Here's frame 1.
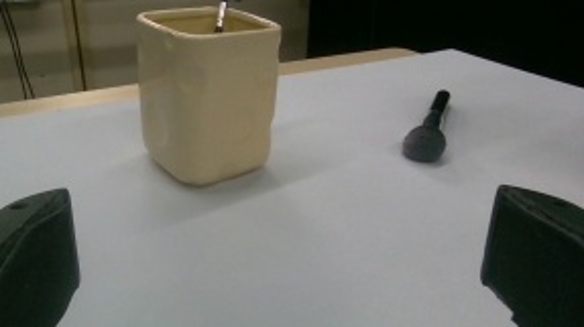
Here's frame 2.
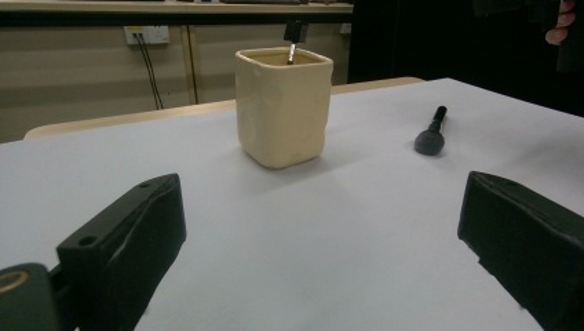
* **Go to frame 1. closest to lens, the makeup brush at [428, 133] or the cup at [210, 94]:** the cup
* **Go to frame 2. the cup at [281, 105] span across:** 95 mm
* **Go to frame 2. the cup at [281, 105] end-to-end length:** 136 mm
